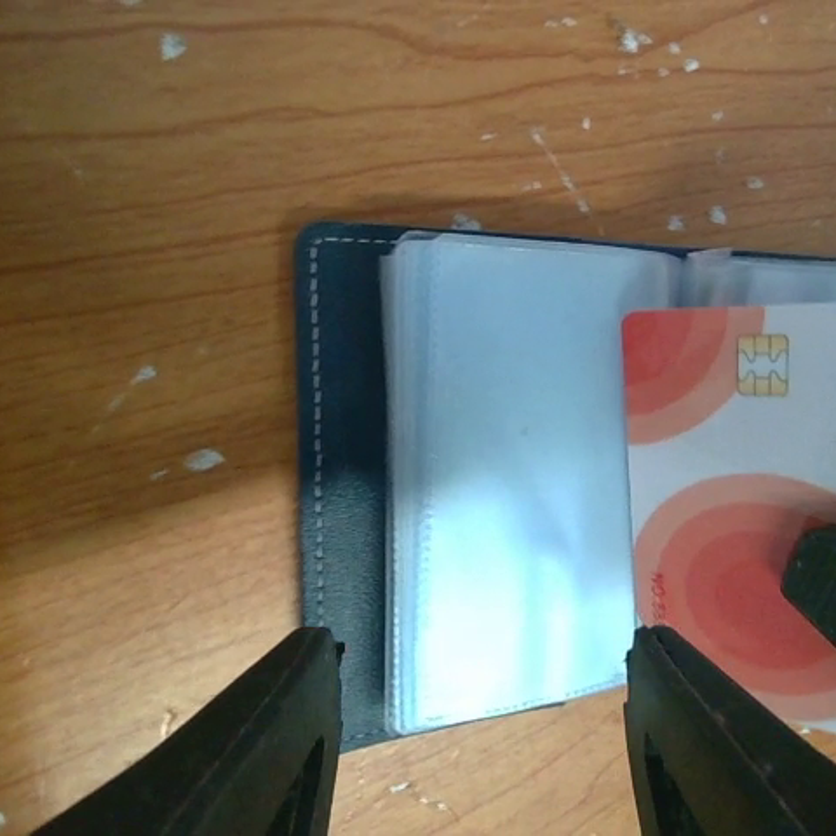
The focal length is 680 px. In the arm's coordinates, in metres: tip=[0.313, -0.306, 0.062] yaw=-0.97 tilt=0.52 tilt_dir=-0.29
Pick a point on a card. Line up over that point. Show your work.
Card: pixel (784, 418)
Spot straight below the gripper: (405, 589)
Gap right in the image: about 0.064 m
Gap up in the image: about 0.031 m
Image right, in the arm's axes = (cos(yaw), sin(yaw)) = (cos(-0.97), sin(-0.97)) = (0.565, -0.825)
Image up, in the arm's axes = (-sin(yaw), cos(yaw)) = (0.825, 0.565)
Move = gap right * image right + gap up * image up = 0.064 * (0.565, -0.825) + 0.031 * (0.825, 0.565) = (0.062, -0.035) m
Target = tip + move = (0.313, -0.306) + (0.062, -0.035) = (0.375, -0.341) m
Distance to move = sqrt(0.062^2 + (-0.035)^2) = 0.071 m
Lined up to begin with (within 0.02 m)? 0.071 >= 0.02, so no
